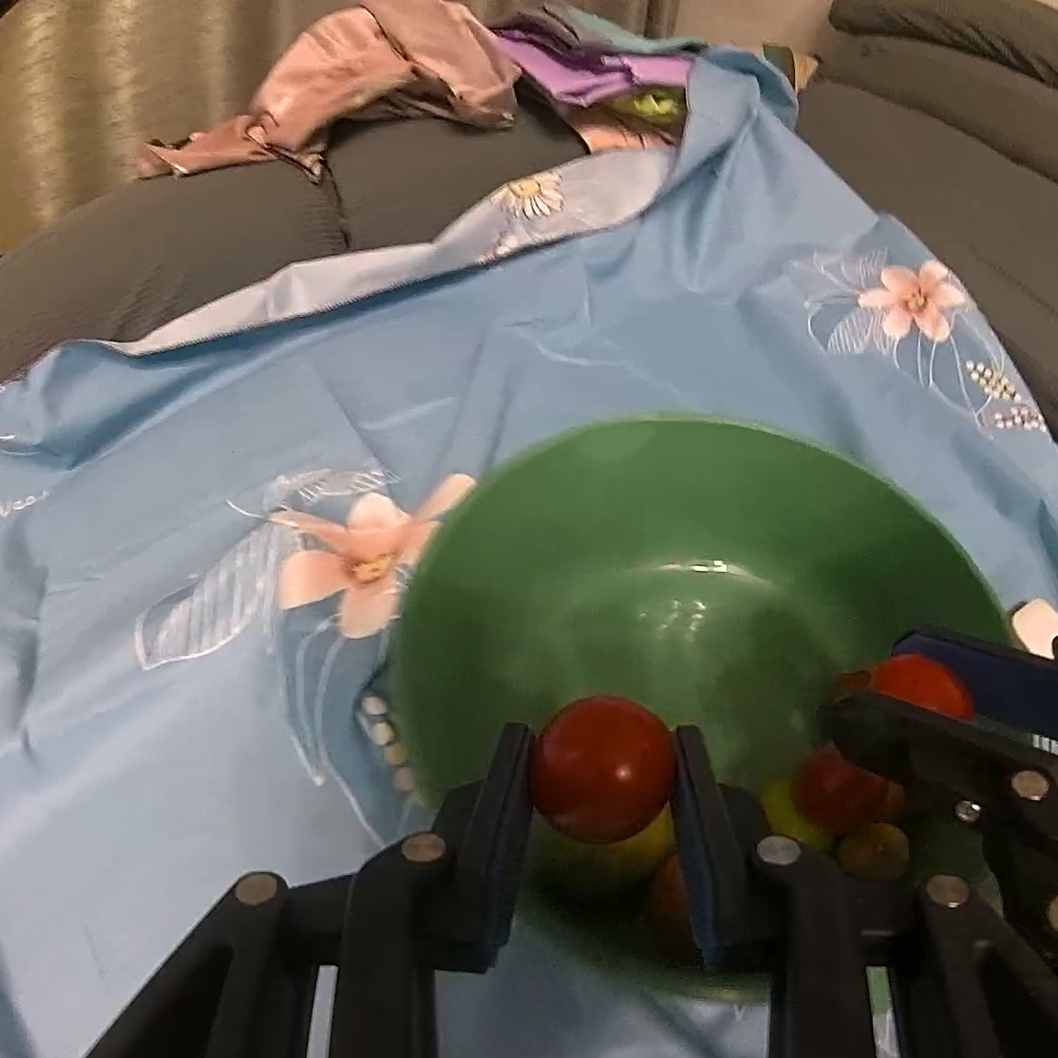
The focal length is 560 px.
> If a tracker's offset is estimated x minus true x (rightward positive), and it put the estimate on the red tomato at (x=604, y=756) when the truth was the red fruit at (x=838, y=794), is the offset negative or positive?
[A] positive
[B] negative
B
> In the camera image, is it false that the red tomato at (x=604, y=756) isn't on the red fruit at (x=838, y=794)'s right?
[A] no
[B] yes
A
